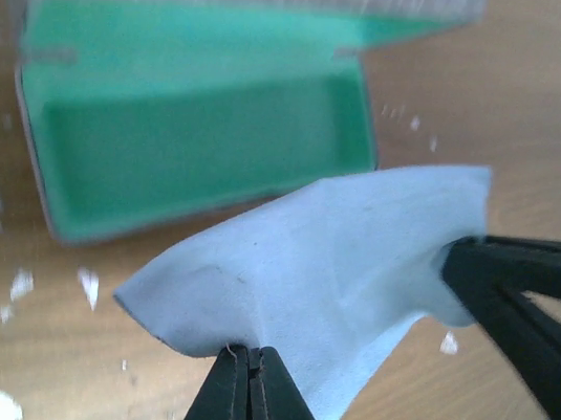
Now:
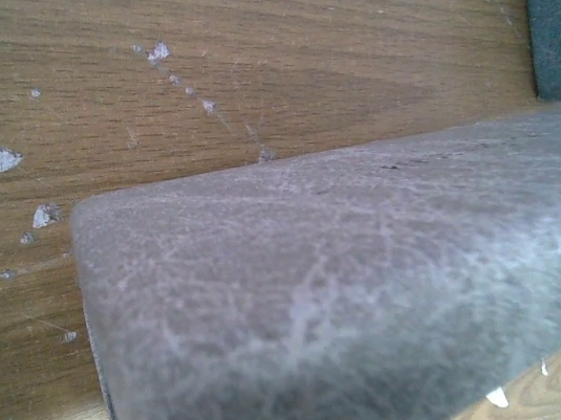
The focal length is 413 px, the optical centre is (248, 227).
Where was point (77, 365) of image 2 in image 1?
[11, 143]
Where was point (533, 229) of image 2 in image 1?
moved
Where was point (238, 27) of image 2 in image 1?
out of view
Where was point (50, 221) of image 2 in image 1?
out of view
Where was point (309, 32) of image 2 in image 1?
out of view
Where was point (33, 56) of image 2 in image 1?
out of view
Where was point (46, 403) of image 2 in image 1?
out of view
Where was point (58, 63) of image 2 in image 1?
out of view
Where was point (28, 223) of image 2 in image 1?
out of view
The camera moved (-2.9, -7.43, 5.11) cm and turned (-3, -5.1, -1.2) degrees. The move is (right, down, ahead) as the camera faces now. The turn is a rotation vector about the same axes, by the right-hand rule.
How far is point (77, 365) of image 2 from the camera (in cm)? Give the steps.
Same point in image 1: (11, 143)
Lens distortion: small
Without the rotation = (11, 143) rotated by (3, 5.1, 1.2) degrees = (57, 120)
Parallax in y = 120 - 365 = -245 px
Pixels from centre = 120 - 227 = -107 px
Depth = (focal length * move down - pixels from centre * move ahead) / parallax = (413 * (-7.43) - (-107) * 5.11) / (-245) = (-3068.59 - (-546.77)) / (-245) = -2521.82 / (-245) = 10.3 cm
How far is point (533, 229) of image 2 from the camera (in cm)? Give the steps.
Same point in image 1: it moved, so can't triangulate
Depth by eye ~ 3.9 cm
